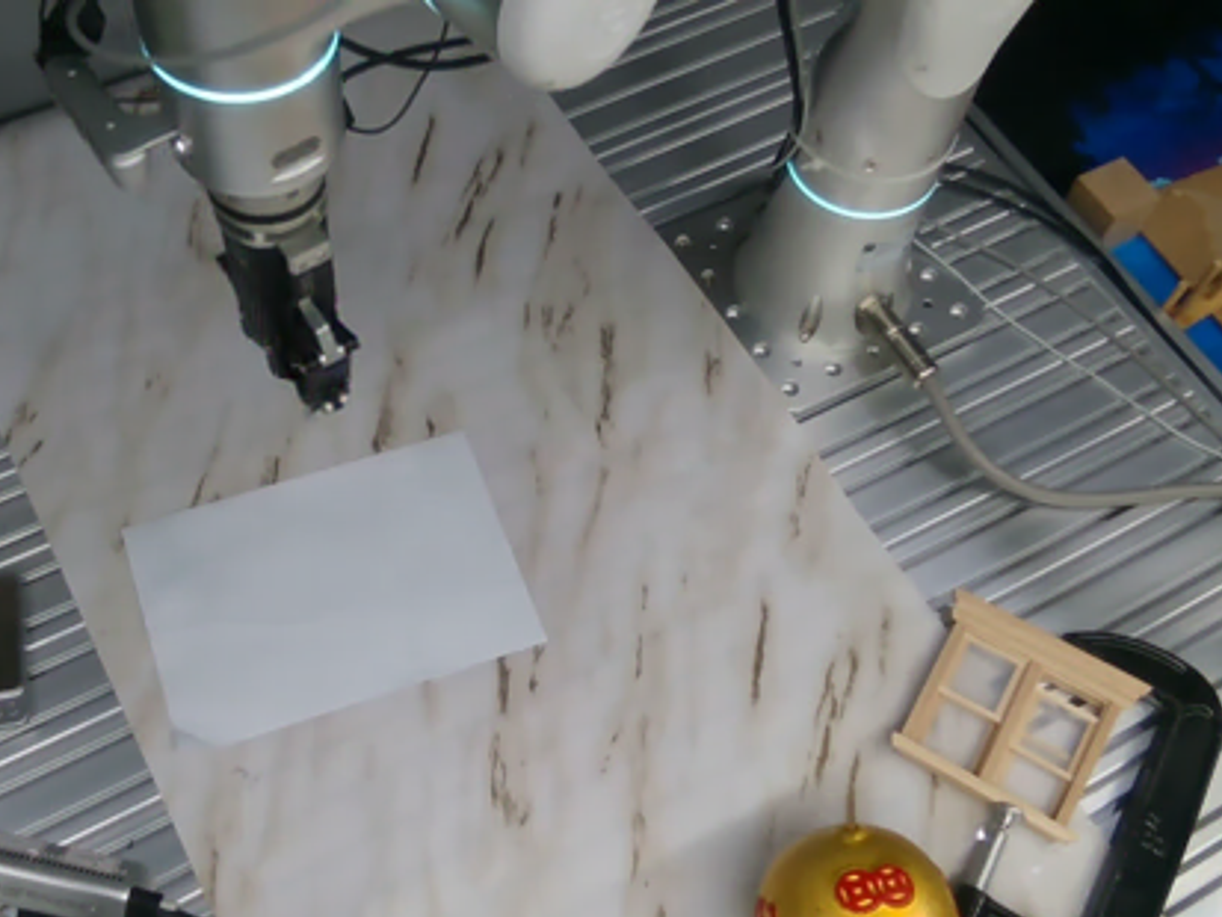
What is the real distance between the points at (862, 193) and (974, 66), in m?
0.13
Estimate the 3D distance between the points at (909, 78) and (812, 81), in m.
0.10
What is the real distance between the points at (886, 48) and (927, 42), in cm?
3.7
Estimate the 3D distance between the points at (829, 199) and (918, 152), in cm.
8.1
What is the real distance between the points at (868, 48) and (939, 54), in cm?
5.3
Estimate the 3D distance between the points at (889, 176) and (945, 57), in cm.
12.1
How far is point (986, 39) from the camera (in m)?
0.93
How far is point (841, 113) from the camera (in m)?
1.00
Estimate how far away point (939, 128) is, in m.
1.00
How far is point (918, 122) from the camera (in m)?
0.99
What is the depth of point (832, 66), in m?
0.99
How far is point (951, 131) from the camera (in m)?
1.02
